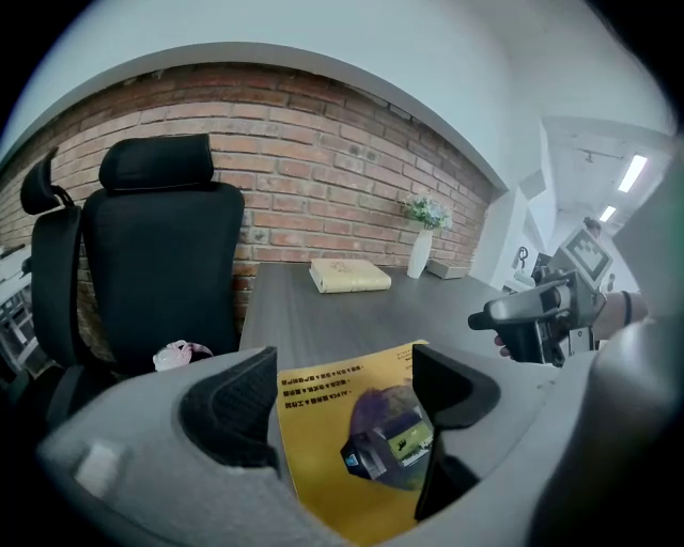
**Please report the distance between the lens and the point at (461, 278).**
About 0.809 meters.

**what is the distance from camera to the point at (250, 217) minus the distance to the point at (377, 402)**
About 0.293 meters.

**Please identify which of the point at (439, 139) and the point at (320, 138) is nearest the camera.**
The point at (320, 138).

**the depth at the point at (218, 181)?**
About 0.384 meters.

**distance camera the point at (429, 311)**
About 0.419 meters.

